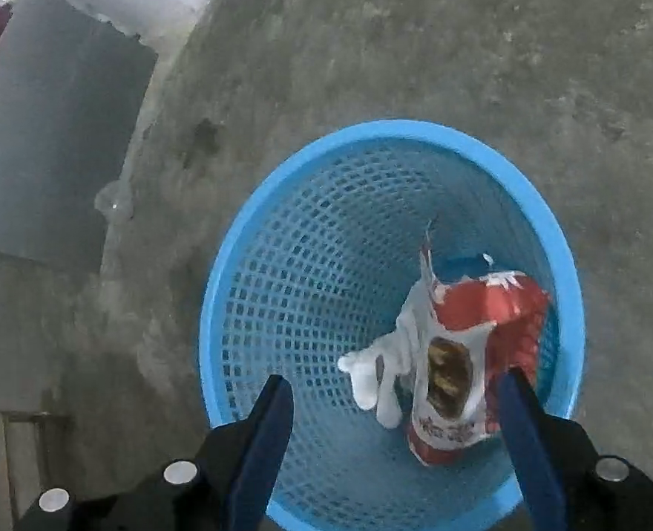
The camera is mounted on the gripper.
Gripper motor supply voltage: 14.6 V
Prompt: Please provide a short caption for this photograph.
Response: Robot gripper above a basket

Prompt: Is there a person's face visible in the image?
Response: No, no face is visible in the image.

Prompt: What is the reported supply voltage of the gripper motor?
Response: 14.6 V

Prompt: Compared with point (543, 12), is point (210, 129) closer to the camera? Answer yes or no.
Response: no

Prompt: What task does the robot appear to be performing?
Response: Picking up or placing items

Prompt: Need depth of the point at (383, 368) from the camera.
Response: Close to 379 mm.

